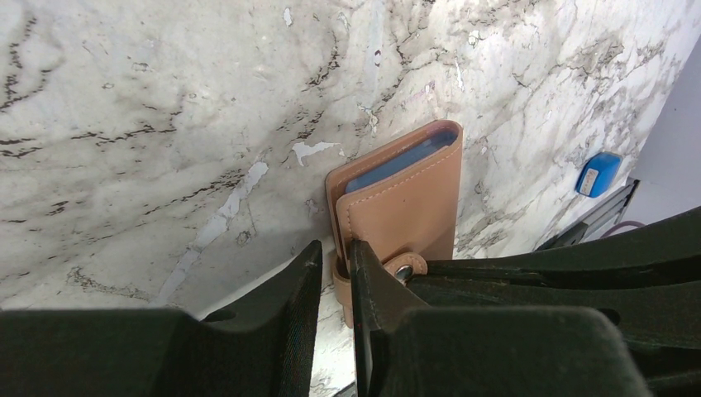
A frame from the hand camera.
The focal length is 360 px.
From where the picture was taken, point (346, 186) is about 14.7 centimetres away.
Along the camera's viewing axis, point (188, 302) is 12.7 centimetres out.
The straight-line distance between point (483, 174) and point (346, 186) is 12.4 centimetres.
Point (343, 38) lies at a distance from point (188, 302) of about 10.7 centimetres.
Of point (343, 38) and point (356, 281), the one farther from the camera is point (343, 38).
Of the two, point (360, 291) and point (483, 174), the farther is point (483, 174).
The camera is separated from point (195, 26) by 9.1 centimetres.
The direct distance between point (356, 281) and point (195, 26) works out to 7.9 centimetres.
